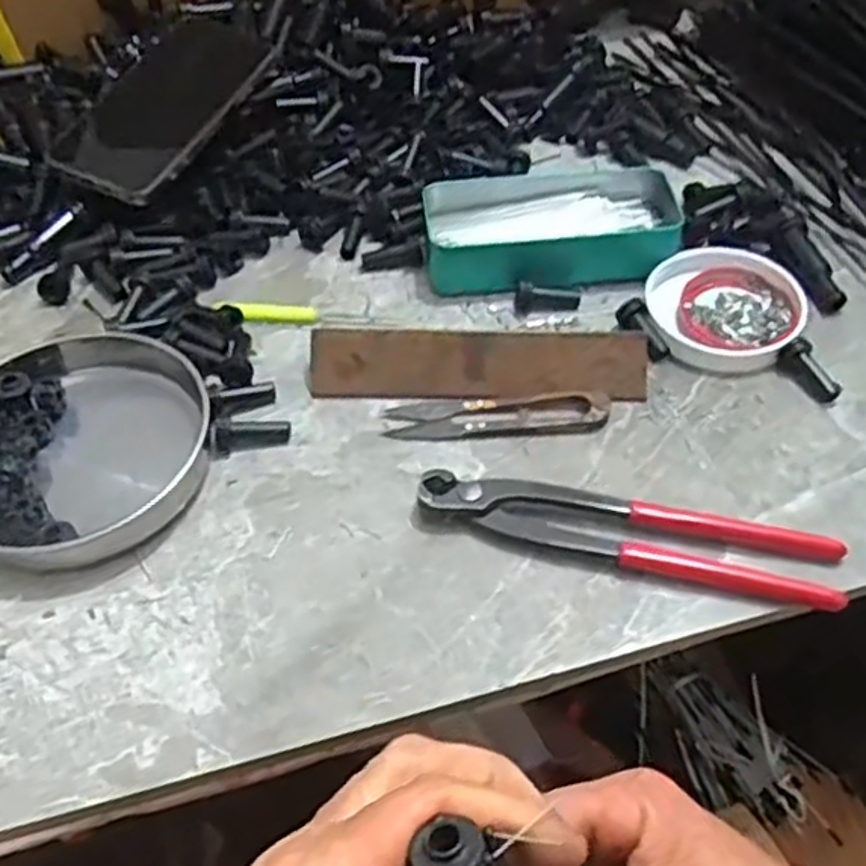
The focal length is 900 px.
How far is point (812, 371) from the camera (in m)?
0.481
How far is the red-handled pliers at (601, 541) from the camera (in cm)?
42.2
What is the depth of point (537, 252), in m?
0.536
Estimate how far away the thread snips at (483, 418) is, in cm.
47.5
